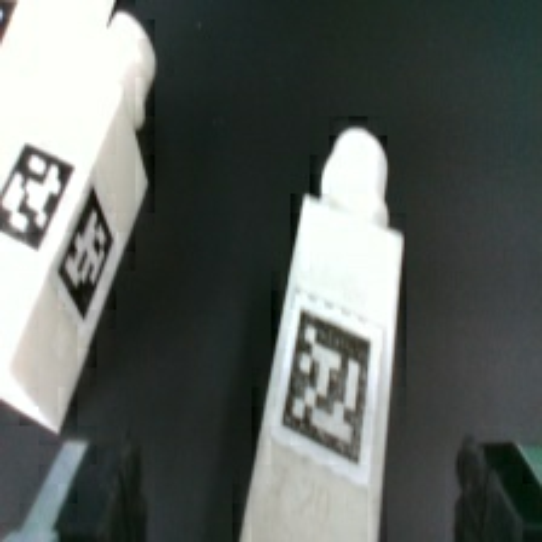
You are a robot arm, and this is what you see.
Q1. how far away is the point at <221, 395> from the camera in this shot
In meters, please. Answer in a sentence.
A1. I'd say 0.129m.

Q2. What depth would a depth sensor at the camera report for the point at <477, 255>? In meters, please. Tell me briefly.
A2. Depth: 0.146m.

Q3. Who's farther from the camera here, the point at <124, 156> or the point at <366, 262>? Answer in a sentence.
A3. That would be the point at <124, 156>.

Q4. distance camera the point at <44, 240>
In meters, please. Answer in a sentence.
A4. I'd estimate 0.113m.

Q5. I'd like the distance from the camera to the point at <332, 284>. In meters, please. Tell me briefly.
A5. Roughly 0.107m from the viewpoint.

